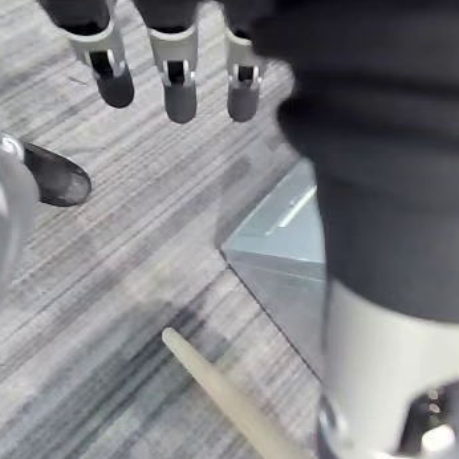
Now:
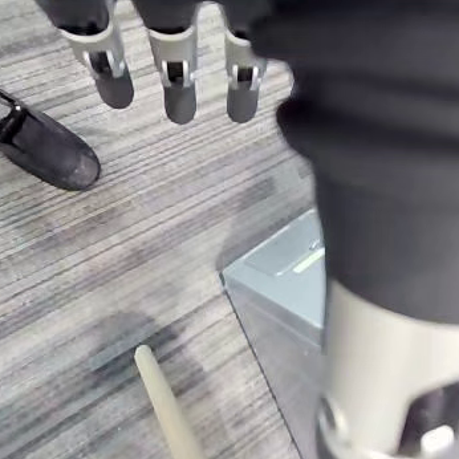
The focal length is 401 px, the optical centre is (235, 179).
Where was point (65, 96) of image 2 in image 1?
[46, 126]
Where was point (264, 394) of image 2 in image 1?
[287, 350]
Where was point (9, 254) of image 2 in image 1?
[31, 272]
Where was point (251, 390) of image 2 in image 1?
[274, 349]
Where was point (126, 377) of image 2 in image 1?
[160, 359]
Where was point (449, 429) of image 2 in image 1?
on the gripper
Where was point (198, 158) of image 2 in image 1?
[176, 154]
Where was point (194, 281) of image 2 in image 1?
[199, 263]
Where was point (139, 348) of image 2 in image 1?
[166, 331]
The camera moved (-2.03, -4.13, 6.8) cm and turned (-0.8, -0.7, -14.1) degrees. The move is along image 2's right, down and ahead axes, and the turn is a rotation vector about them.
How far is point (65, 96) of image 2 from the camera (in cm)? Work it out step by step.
In image 1: (46, 126)
Lens distortion: small
With the camera's turn undone = (46, 126) rotated by (0.8, 0.7, 14.1) degrees = (71, 77)
Shift in y = 77 - 96 = -19 px
Pixels from centre = 77 - 179 = -102 px
Depth = (focal length * move down - pixels from centre * move ahead) / shift = (401 * (-4.13) - (-102) * 6.8) / (-19) = (-1656.13 - (-693.6)) / (-19) = -962.53 / (-19) = 50.7 cm
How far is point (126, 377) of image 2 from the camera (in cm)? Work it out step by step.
In image 1: (160, 359)
Lens distortion: small
With the camera's turn undone = (160, 359) rotated by (0.8, 0.7, 14.1) degrees = (125, 329)
Shift in y = 329 - 377 = -48 px
Pixels from centre = 329 - 179 = 150 px
Depth = (focal length * move down - pixels from centre * move ahead) / shift = (401 * (-4.13) - 150 * 6.8) / (-48) = (-1656.13 - 1020) / (-48) = -2676.13 / (-48) = 55.8 cm
